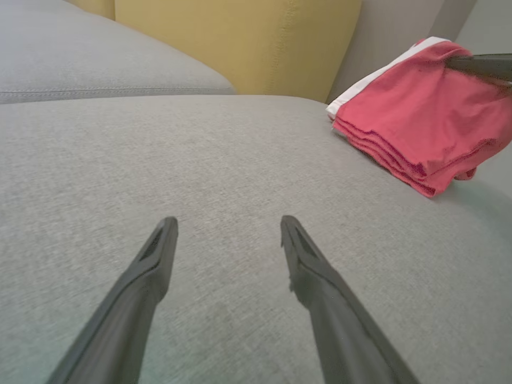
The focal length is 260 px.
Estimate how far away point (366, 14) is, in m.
0.707
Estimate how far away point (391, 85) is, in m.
0.310
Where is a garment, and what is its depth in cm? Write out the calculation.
Pixel: (420, 122)
Edge pixels: (391, 62), (477, 167)
Apparent size = sqrt((477 - 391)^2 + (167 - 62)^2) = 136 px
Real size: about 15.3 cm
Depth = focal length * real size / apparent size = 260 * 15.3 / 136 = 29.2 cm
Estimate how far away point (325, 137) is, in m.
0.330
